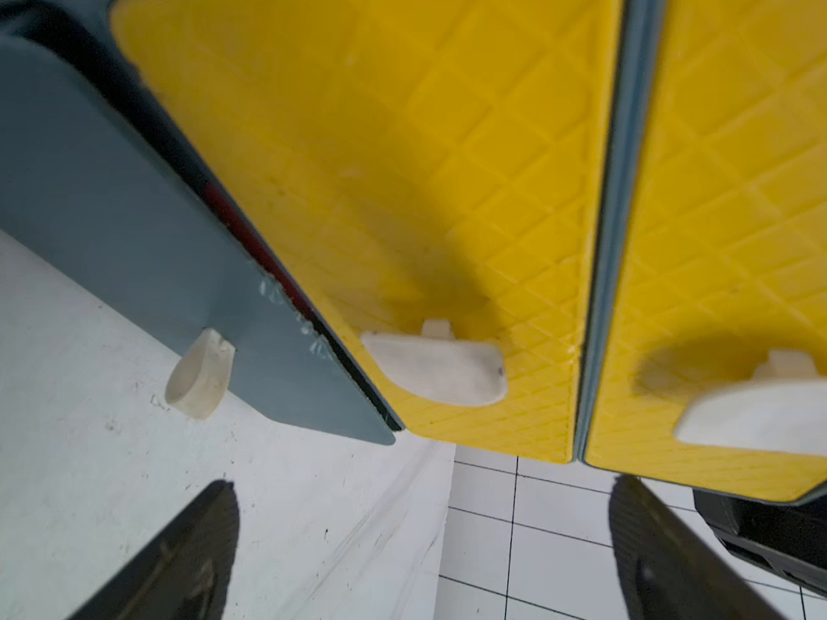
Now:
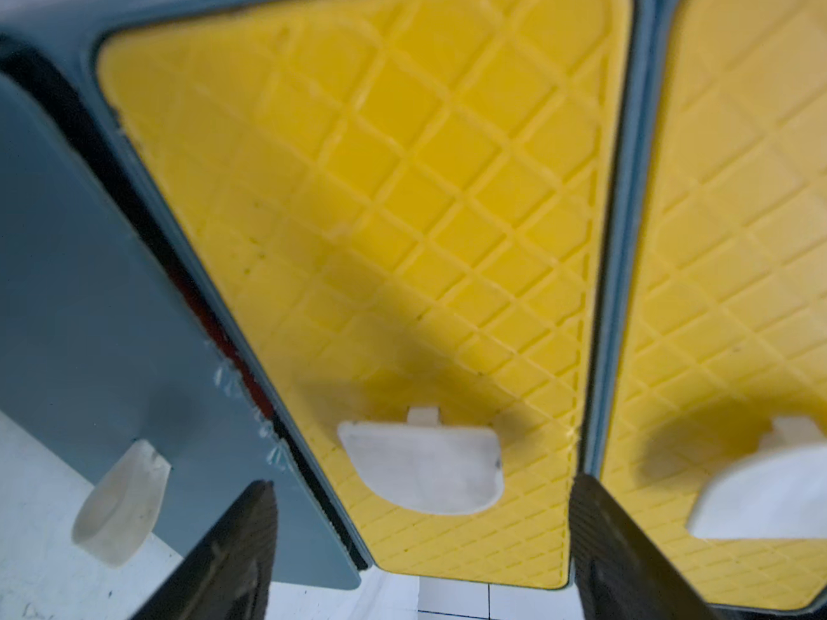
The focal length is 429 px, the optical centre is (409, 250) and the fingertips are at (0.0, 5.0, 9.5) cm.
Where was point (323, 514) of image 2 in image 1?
[360, 390]
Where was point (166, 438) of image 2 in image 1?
[229, 327]
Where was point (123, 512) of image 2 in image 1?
[201, 382]
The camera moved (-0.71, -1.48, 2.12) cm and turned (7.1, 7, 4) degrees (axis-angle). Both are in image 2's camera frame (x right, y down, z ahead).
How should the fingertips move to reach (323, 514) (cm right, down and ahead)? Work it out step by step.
Same point in image 1: (360, 390)
Lens distortion: small, but non-square pixels can throw off triangulation
Depth ≈ 12.7 cm
Right of the camera ≈ -2.6 cm
Down from the camera ≈ 7.3 cm
Offset = (right, down, depth) − fingertips = (-2.6, 7.3, 12.7) − (0.0, 5.0, 9.5) = (-2.6, 2.3, 3.2) cm
Between the fingers? no
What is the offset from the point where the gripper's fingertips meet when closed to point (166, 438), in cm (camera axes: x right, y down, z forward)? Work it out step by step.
Same point in image 1: (229, 327)
Lens distortion: small, but non-square pixels can throw off triangulation
Depth ≈ 11.1 cm
Right of the camera ≈ -6.3 cm
Down from the camera ≈ 4.6 cm
Offset = (right, down, depth) − fingertips = (-6.3, 4.6, 11.1) − (0.0, 5.0, 9.5) = (-6.3, -0.4, 1.6) cm
Between the fingers? no
